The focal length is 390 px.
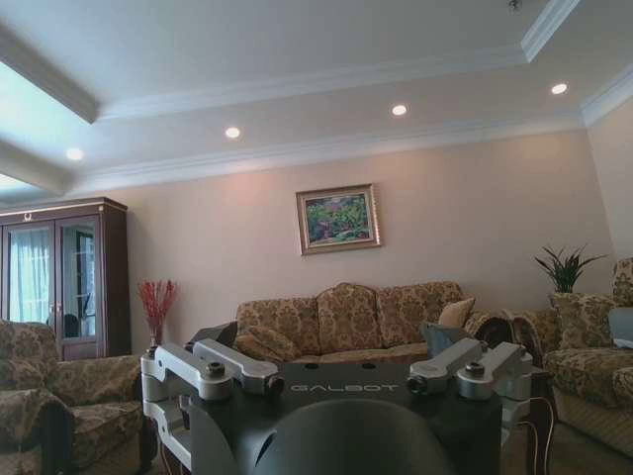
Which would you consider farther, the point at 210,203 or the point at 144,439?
the point at 210,203

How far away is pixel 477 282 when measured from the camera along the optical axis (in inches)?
147.16

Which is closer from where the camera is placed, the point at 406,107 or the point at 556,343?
the point at 556,343

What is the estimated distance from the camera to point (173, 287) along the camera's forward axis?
3.936 meters

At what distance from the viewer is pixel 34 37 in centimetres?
233.0

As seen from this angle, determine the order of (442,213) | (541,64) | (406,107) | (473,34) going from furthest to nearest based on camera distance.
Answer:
1. (442,213)
2. (406,107)
3. (541,64)
4. (473,34)

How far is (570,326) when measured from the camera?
7.678 feet

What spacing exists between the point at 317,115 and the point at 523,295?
2585 millimetres

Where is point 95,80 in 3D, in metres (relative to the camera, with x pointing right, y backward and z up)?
(-1.585, -2.821, 1.178)

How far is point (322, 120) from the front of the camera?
11.854 feet

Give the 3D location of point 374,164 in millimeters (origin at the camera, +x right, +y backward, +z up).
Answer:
(652, -4002, 785)

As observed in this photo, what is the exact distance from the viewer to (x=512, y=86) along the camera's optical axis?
3.352 m

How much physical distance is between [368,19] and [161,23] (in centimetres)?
129.9

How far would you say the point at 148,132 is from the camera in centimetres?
347.6

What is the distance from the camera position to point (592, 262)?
3.700 metres

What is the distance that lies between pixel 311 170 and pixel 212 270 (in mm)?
1449

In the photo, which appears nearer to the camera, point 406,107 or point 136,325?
point 406,107

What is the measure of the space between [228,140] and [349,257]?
1668 millimetres

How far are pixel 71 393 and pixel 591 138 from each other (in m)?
4.922

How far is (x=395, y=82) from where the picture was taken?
308.1 centimetres

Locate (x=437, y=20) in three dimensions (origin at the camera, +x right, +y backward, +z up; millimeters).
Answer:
(851, -2582, 1485)

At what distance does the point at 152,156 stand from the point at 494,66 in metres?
3.288

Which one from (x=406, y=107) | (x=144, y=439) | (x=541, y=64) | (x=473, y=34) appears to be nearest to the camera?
(x=144, y=439)
